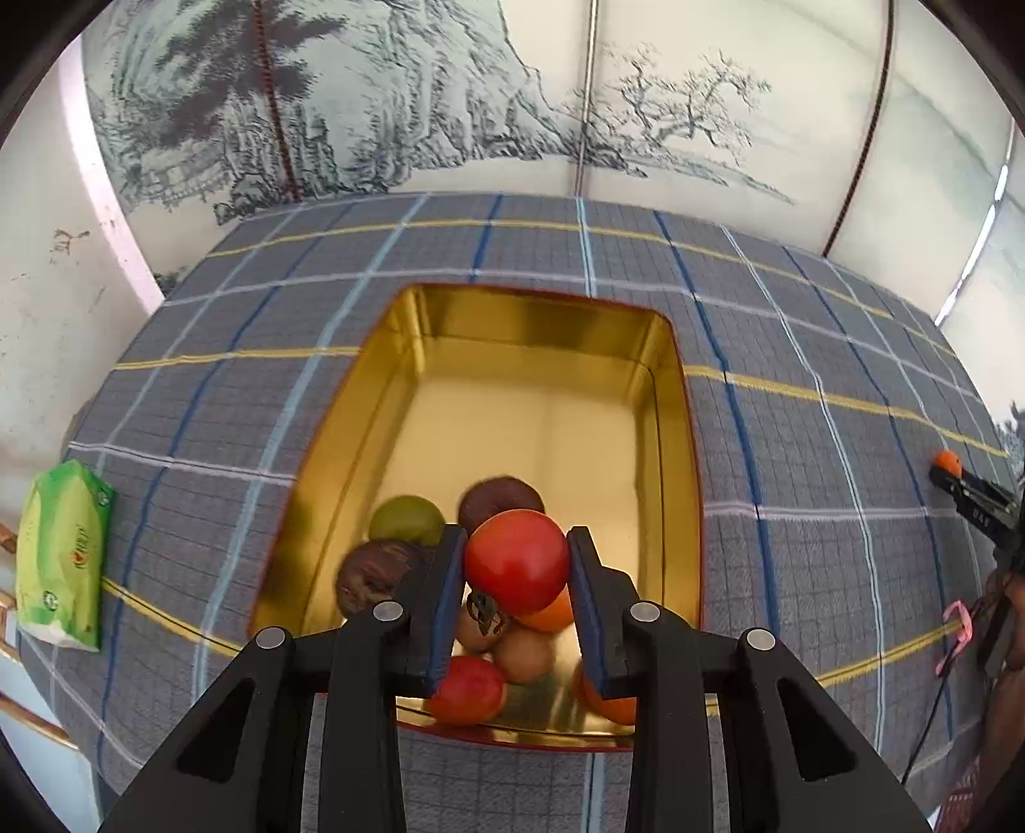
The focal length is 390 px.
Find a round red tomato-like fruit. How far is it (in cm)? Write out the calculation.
Location: (517, 553)
Opposite edges: (477, 528), (561, 590)
Apparent size = √((561 − 477)² + (590 − 528)²) = 104 px
True size ≈ 2.8 cm
Distance from the camera = focal length × true size / apparent size = 390 × 2.8 / 104 = 10.5 cm
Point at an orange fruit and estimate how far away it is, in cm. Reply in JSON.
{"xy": [557, 617], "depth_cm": 15.1}
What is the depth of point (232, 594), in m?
0.166
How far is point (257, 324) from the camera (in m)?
0.298
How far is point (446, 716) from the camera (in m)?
0.123
